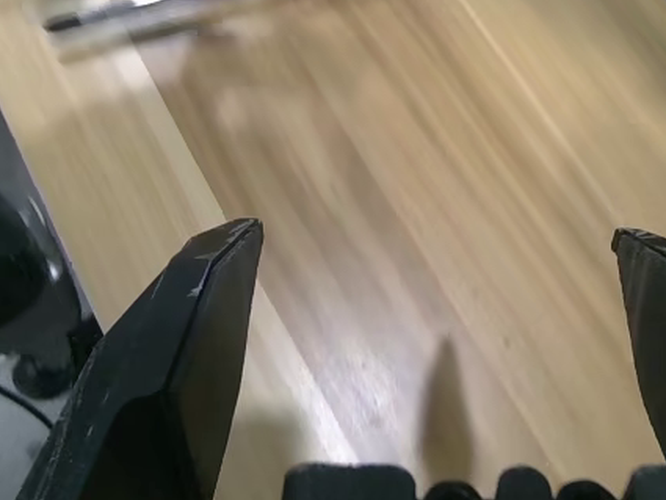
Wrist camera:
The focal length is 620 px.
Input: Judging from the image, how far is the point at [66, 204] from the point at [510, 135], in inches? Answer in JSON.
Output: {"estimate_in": 6.9}
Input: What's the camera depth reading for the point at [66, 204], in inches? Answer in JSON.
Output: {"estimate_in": 9.3}
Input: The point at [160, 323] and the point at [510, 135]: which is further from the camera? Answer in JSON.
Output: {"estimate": "point at [510, 135]"}
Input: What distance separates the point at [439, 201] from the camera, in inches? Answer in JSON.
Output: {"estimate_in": 9.5}
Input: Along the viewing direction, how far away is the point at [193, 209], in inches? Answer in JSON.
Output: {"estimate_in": 9.3}
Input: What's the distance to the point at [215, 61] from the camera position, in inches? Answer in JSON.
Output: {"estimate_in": 10.1}
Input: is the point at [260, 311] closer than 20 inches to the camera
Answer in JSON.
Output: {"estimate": true}
